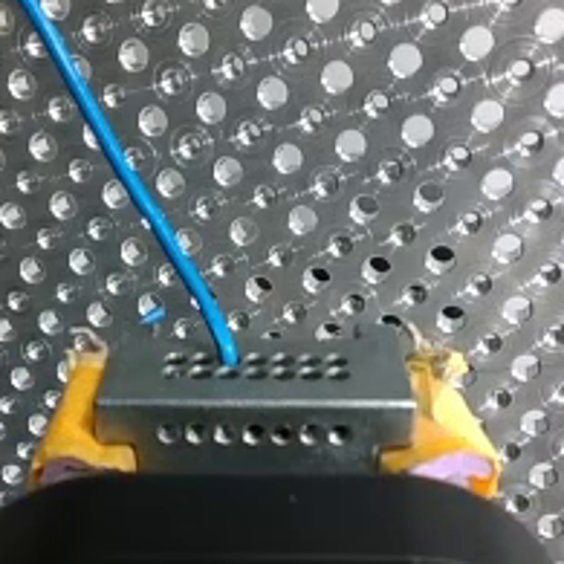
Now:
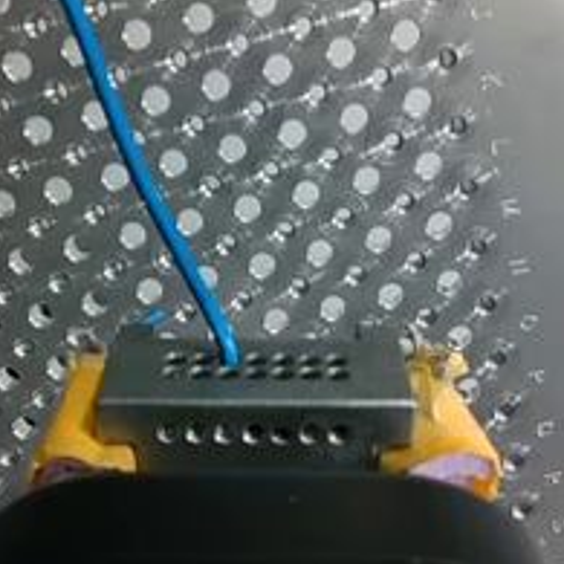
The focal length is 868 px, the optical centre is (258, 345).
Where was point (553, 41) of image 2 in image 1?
out of view
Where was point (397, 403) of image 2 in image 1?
moved
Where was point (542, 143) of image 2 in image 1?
out of view
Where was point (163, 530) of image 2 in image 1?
on the gripper
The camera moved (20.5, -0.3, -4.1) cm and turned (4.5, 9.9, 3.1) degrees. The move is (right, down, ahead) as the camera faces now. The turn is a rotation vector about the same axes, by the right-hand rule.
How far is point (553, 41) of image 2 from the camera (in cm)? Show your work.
In image 1: out of view, so can't triangulate
Depth ≈ 28.8 cm
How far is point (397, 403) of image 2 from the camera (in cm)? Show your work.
In image 1: it moved, so can't triangulate
Depth ≈ 11.7 cm
